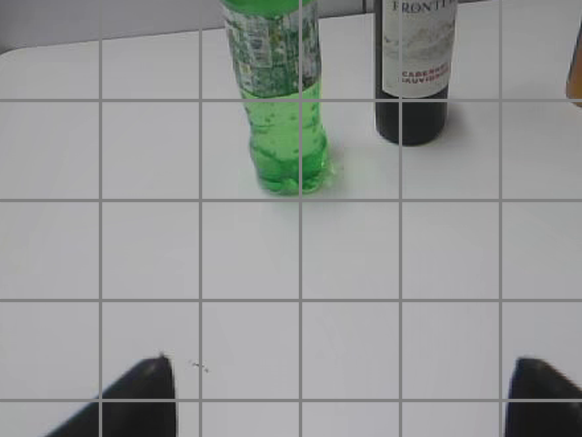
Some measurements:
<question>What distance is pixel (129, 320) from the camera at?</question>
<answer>Roughly 43.8 cm.</answer>
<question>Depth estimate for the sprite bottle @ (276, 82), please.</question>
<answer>Roughly 43.3 cm.</answer>
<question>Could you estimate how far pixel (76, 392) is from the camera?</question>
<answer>Roughly 40.3 cm.</answer>
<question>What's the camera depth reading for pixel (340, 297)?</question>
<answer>Roughly 43.6 cm.</answer>
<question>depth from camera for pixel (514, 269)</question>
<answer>Roughly 44.1 cm.</answer>
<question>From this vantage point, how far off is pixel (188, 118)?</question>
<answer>Roughly 59.2 cm.</answer>
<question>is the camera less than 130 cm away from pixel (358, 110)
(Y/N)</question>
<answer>Y.</answer>
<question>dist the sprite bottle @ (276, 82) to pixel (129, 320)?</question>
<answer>Roughly 18.6 cm.</answer>
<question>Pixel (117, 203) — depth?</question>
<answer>Roughly 52.0 cm.</answer>
